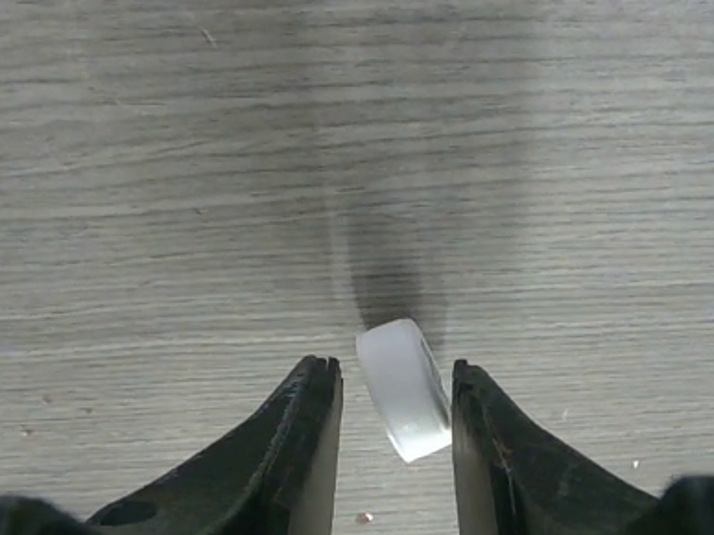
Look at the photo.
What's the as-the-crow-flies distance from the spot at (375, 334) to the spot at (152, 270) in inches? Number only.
2.0
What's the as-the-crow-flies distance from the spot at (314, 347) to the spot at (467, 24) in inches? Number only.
3.2
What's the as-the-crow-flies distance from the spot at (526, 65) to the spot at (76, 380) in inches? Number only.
5.0
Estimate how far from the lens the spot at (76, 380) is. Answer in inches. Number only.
7.0
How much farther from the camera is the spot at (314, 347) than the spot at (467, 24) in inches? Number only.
1.7
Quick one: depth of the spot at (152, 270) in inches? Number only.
6.3
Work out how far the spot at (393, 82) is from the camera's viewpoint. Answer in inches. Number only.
5.4
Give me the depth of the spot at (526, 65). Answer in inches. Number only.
5.3
